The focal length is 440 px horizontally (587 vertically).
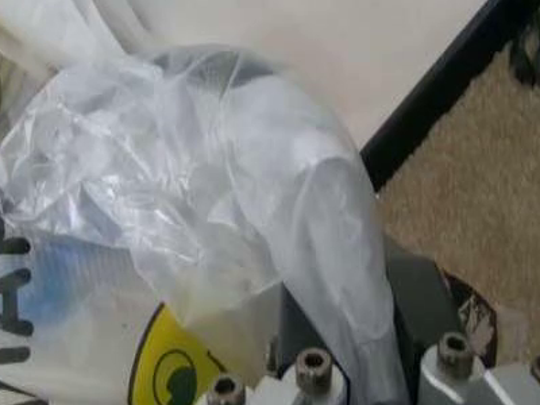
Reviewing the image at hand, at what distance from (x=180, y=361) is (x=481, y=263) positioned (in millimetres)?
321

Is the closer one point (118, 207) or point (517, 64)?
point (118, 207)

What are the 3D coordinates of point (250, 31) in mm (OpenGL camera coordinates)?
(-17, 111, -397)

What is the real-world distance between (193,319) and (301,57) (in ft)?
1.00

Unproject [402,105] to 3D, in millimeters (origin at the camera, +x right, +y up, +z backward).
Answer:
(143, 77, -471)

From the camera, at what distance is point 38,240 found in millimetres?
187

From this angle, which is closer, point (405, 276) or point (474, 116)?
point (405, 276)

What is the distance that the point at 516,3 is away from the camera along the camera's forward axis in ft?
1.46

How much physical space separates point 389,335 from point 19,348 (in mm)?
164

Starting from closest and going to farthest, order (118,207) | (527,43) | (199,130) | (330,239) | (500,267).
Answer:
1. (330,239)
2. (199,130)
3. (118,207)
4. (500,267)
5. (527,43)

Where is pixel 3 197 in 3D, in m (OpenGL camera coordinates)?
(-0.109, 0.001, -0.187)

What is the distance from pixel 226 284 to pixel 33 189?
91 millimetres

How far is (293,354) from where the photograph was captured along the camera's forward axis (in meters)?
0.09

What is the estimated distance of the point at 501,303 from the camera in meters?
0.38

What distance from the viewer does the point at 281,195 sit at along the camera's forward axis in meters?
0.10

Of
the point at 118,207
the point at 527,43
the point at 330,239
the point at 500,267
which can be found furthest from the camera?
the point at 527,43

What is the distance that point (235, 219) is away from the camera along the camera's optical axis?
125 mm

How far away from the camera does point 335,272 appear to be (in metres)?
0.09

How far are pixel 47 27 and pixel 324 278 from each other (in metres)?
0.20

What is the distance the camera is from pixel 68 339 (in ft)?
0.62

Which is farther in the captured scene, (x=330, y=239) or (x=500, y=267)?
(x=500, y=267)

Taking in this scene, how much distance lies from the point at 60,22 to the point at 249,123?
15.4 centimetres

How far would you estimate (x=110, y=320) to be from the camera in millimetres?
189
